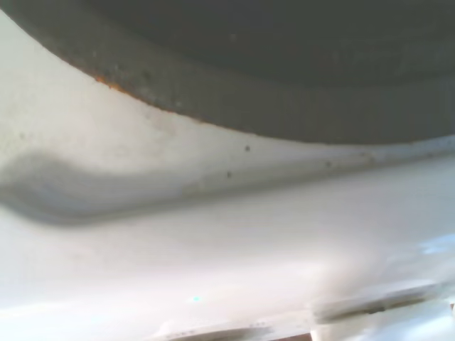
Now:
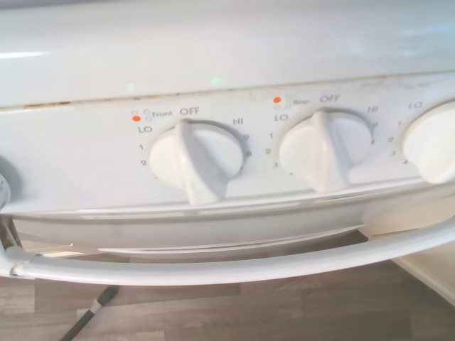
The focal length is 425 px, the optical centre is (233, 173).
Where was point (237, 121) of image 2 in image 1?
out of view
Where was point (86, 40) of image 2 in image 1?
out of view
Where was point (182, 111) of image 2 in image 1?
out of view
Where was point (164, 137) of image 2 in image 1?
out of view
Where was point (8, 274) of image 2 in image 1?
out of view
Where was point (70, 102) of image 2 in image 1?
out of view
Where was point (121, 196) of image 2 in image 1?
out of view
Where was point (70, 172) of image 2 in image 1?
out of view
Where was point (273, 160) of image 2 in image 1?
out of view
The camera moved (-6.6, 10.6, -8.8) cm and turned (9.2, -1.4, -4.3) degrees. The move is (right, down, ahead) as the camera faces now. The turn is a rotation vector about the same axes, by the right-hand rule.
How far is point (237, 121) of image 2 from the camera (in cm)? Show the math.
Match in image 1: out of view, so can't triangulate
Estimated depth ≈ 21.7 cm
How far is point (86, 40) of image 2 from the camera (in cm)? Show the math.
Match in image 1: out of view, so can't triangulate
Estimated depth ≈ 18.0 cm
